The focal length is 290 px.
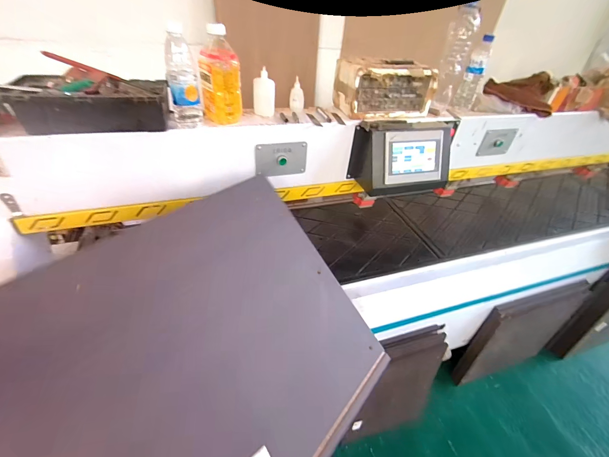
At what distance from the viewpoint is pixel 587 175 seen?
165.7 cm

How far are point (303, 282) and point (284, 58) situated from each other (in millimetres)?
1433

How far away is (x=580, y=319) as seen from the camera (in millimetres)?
1675

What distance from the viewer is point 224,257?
63.6cm

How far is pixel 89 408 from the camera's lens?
44.0 centimetres

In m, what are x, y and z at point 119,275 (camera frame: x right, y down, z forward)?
(-0.326, 0.082, 0.510)

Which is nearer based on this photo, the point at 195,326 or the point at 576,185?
the point at 195,326

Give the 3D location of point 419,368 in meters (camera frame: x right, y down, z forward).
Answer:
(0.533, 0.648, 1.341)

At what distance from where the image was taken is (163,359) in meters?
0.53

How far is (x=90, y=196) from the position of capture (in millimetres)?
767

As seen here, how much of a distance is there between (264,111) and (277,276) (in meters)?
0.46

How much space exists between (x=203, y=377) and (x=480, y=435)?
61.57 inches

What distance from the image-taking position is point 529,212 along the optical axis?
146.0 centimetres

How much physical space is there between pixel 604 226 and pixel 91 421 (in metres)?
2.16

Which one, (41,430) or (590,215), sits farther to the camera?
(590,215)

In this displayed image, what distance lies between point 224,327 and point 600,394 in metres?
2.34

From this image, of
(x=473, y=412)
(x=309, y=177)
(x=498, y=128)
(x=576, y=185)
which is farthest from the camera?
(x=576, y=185)

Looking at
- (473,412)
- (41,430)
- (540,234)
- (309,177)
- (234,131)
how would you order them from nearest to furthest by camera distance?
(41,430)
(234,131)
(309,177)
(540,234)
(473,412)

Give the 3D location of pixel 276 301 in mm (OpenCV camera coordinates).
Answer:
(-62, 165, 651)

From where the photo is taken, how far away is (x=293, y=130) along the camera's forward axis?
0.80m

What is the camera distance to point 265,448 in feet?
1.72

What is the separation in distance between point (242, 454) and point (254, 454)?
2.1 cm

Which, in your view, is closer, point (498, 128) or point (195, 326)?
point (195, 326)
